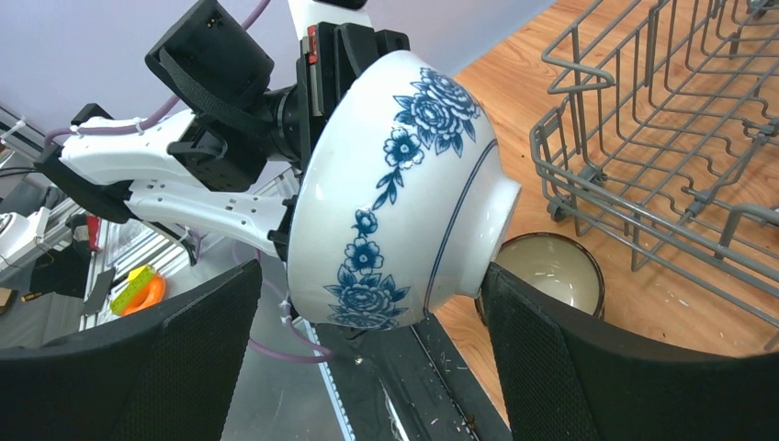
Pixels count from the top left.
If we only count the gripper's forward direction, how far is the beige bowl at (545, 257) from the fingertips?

13.9 centimetres.

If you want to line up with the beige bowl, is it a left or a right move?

Right.

